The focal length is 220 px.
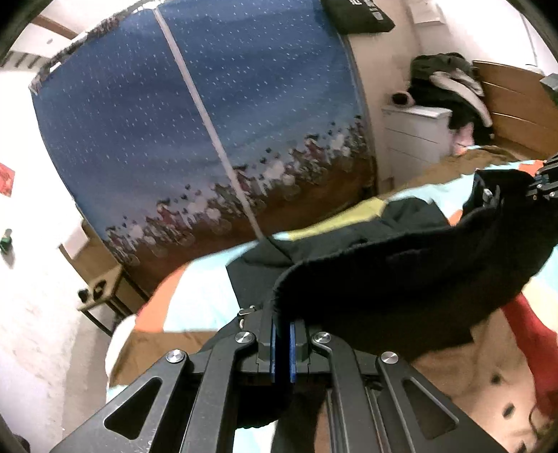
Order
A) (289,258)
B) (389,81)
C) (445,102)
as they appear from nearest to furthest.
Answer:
(289,258)
(445,102)
(389,81)

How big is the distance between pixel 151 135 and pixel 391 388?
0.995 m

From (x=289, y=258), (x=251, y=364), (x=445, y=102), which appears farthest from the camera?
(x=445, y=102)

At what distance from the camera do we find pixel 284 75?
805mm

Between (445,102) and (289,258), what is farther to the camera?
(445,102)

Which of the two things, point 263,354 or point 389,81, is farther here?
point 389,81

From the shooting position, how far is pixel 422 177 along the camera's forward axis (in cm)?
71.1

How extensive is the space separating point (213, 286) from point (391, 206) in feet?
1.596

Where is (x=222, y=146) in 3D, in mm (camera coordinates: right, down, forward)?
(-236, -333, 858)

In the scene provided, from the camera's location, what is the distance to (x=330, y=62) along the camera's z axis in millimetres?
843

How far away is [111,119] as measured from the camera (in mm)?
653

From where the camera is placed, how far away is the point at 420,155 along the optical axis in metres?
0.990

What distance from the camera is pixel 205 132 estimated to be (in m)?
0.815

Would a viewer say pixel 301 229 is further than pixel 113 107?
Yes

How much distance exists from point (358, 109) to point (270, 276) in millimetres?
1077

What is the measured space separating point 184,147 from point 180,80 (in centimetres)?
29.4

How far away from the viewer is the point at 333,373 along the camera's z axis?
56mm

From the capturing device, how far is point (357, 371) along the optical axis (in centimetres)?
5.6

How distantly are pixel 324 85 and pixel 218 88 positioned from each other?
1.610ft

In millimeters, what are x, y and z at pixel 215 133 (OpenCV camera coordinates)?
(-261, -384, 830)

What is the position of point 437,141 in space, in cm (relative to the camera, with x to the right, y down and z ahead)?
(77.6, -43.2, 82.3)

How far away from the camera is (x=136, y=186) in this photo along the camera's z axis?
815 millimetres

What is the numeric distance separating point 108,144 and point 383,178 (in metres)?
1.559
